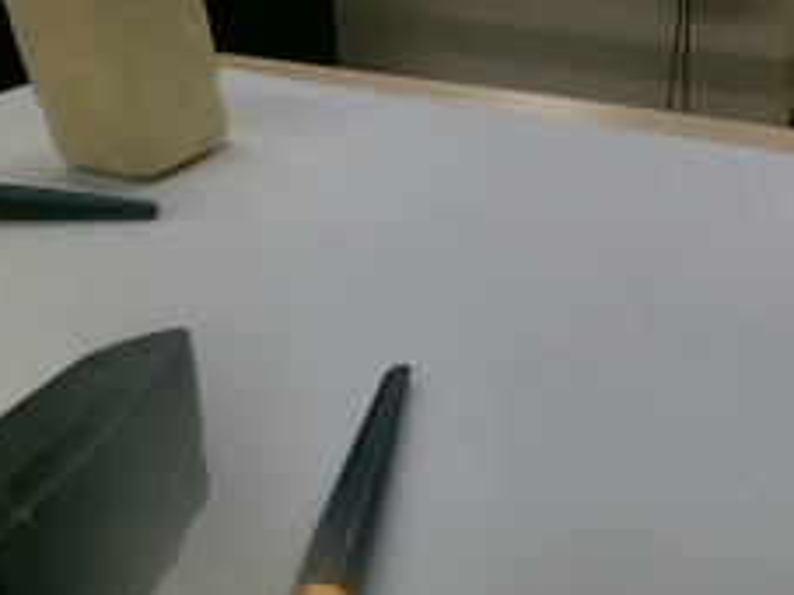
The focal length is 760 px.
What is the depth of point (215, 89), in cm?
45.4
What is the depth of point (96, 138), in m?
0.42
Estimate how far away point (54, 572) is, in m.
0.06
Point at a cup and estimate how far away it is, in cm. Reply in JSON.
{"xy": [106, 12], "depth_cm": 38.2}
